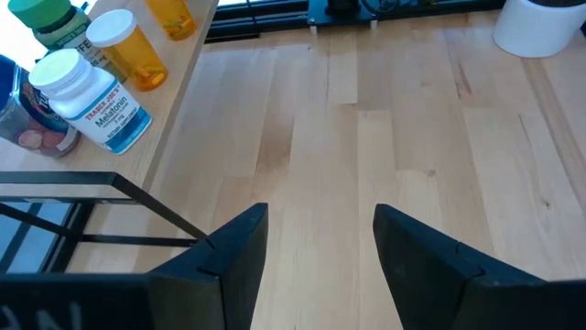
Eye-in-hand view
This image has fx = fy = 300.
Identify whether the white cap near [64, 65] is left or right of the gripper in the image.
The answer is left.
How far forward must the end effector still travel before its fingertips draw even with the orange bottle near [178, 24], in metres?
0.268 m in the pointing direction.
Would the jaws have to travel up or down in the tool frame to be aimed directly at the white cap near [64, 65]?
Shift up.
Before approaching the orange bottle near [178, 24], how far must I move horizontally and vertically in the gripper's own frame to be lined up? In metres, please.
It's 0.143 m left and 0.093 m up.
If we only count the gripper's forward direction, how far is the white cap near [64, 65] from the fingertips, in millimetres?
Around 129 mm forward.
